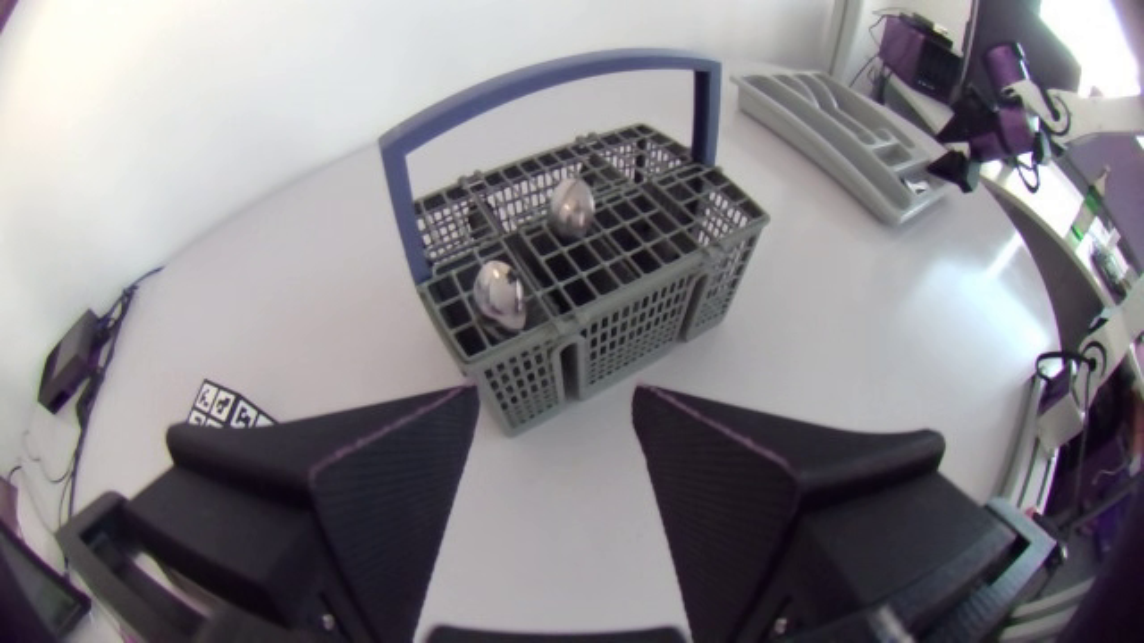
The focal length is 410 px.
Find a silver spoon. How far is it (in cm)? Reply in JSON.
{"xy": [497, 288], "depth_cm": 18.7}
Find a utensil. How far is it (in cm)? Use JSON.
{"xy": [574, 204], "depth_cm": 22.5}
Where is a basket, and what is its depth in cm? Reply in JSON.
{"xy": [630, 286], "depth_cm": 21.2}
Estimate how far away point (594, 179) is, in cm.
28.2
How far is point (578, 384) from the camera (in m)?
0.27
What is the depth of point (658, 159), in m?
0.28
